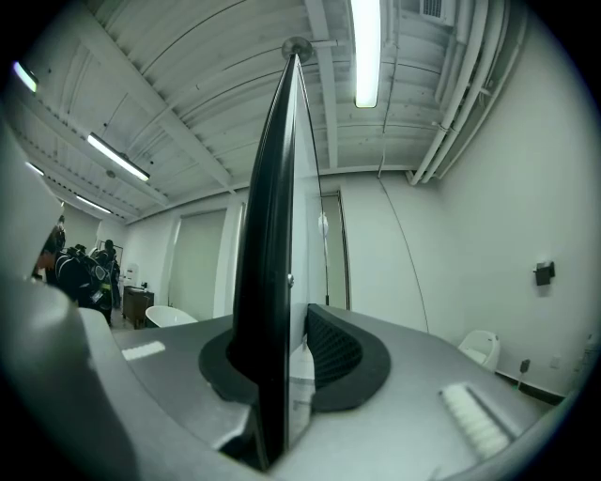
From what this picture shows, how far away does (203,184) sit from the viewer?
6.673 feet

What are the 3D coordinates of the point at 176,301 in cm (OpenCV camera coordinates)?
(-212.7, 112.1, 187.3)

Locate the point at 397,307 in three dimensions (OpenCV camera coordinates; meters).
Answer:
(0.975, 0.699, 1.137)

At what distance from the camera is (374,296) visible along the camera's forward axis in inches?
48.77

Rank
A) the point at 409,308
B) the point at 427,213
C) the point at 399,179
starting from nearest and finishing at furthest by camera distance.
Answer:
the point at 409,308 < the point at 427,213 < the point at 399,179

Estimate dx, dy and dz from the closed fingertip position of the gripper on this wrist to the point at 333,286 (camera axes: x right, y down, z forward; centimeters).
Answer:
(39.0, 48.3, 135.4)

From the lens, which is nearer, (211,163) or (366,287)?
(366,287)

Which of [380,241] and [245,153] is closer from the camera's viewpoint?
[380,241]

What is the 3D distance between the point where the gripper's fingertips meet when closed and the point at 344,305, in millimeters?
1509

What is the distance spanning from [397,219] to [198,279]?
9.377ft

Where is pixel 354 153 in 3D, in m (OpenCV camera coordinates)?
(0.689, -1.024, 1.529)

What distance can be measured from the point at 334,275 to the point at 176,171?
8.831 ft

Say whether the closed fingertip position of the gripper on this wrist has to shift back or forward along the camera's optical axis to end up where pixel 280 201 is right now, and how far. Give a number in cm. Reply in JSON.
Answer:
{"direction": "back", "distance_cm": 3.2}

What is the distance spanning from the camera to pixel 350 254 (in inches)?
56.47

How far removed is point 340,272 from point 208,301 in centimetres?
184.7

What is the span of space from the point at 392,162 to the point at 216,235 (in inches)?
106.99

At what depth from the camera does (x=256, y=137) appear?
4.421 feet

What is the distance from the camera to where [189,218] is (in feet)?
7.788

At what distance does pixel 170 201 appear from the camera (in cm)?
226.1

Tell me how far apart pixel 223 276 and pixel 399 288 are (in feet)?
6.663

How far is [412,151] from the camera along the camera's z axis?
1346mm

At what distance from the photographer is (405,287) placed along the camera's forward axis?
1.179 m

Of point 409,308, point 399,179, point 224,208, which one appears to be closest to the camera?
point 409,308

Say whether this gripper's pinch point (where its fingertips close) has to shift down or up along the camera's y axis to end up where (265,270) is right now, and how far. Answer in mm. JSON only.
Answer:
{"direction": "up", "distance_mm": 36}

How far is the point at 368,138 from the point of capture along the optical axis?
1.303 m

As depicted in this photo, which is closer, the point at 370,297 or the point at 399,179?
the point at 370,297

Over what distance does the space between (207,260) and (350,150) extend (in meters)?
2.531
